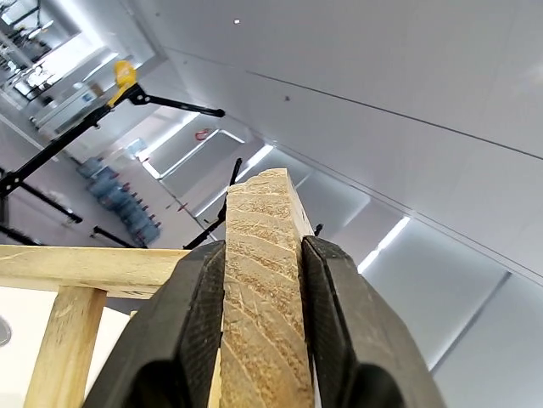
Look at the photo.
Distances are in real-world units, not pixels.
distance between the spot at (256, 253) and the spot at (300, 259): 15 mm
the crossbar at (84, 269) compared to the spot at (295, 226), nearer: the spot at (295, 226)
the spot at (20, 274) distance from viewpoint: 143 mm
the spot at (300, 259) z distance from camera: 88 mm
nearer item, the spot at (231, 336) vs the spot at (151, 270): the spot at (231, 336)
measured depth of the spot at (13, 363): 294 mm
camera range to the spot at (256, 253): 89 mm
